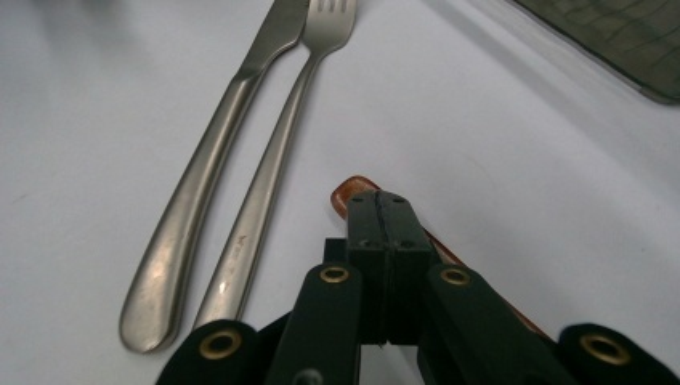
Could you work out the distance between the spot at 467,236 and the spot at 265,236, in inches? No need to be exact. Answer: Roughly 3 in.
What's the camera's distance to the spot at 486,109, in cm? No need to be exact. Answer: Roughly 14 cm.
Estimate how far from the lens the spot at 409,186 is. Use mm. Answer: Roughly 124 mm.
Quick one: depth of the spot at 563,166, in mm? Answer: Roughly 122 mm.
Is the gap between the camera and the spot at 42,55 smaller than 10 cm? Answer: No.
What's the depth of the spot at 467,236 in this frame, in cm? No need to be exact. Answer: Roughly 11 cm.
